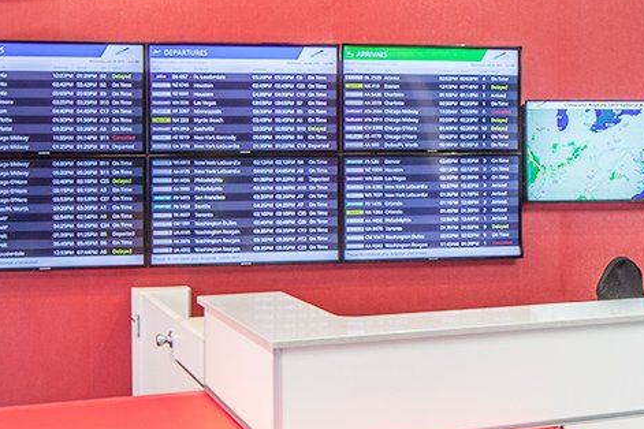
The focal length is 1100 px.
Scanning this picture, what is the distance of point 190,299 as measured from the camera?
5108mm

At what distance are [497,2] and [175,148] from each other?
174 cm

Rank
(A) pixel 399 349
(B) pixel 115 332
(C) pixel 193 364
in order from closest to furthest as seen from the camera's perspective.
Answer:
(A) pixel 399 349
(C) pixel 193 364
(B) pixel 115 332

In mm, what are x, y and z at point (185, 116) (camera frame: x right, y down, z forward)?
(-615, -438, 5212)

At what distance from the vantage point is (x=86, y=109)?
5150mm

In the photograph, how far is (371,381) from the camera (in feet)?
8.30

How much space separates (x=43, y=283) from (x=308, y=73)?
156cm

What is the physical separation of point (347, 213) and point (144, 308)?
3.69ft

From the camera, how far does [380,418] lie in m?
2.53

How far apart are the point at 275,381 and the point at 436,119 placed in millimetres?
3140

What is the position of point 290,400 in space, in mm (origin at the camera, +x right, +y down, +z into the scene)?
(-70, 417, 2458)

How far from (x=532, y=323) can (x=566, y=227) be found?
9.88ft

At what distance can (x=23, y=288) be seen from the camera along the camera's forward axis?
5.18 m

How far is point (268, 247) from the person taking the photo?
207 inches

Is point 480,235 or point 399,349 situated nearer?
point 399,349

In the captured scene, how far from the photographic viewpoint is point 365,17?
544 centimetres

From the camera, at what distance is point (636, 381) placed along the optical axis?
9.23 ft

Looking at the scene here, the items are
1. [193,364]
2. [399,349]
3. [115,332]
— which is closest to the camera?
[399,349]

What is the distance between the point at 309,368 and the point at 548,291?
332cm

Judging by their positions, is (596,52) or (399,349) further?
(596,52)

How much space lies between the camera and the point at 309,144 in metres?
5.28

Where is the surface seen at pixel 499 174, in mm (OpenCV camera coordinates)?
(881, -199, 5448)

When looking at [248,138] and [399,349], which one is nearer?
[399,349]
